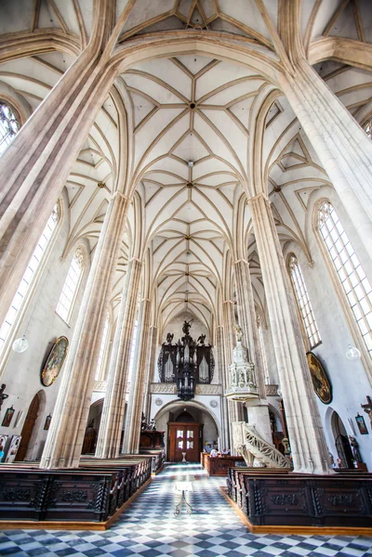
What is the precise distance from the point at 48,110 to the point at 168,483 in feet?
41.1

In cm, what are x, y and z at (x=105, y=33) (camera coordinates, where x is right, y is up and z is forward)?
(-232, 706, 781)

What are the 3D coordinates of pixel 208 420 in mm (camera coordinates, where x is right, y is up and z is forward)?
(1998, -12435, 23766)

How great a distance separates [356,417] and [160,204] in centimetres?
1419

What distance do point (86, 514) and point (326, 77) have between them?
1396cm

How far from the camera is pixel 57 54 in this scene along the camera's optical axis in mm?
9273

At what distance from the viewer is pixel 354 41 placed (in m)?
8.23

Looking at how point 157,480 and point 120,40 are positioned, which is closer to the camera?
point 120,40

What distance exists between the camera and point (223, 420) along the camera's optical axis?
758 inches

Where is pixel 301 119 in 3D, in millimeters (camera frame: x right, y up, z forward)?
(2681, 3694, 6277)

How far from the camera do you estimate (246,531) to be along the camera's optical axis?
4.73 m

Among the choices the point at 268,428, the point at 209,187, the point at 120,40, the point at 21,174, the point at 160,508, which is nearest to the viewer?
the point at 21,174

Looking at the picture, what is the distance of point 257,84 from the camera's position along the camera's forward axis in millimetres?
10500

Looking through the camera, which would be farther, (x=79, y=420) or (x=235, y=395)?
(x=235, y=395)

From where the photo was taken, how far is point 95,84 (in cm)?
685

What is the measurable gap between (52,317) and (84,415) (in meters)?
8.75

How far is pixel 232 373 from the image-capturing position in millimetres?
10703

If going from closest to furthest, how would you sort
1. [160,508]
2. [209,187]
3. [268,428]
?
[160,508], [268,428], [209,187]

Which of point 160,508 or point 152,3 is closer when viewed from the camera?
point 160,508

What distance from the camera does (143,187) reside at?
1506cm

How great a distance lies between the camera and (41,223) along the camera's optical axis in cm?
443

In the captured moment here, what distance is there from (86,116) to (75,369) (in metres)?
5.99

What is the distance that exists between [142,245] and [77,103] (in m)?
9.51
